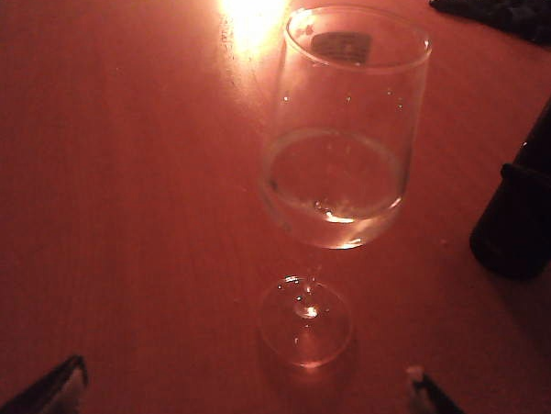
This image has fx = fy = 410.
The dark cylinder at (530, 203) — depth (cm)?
It's 30.3 cm away.

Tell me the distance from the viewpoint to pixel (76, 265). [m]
Close to 0.354 m.

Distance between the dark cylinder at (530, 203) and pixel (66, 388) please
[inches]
Around 12.5 in, point to point.

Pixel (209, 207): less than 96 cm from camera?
Yes.

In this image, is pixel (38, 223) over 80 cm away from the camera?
No.

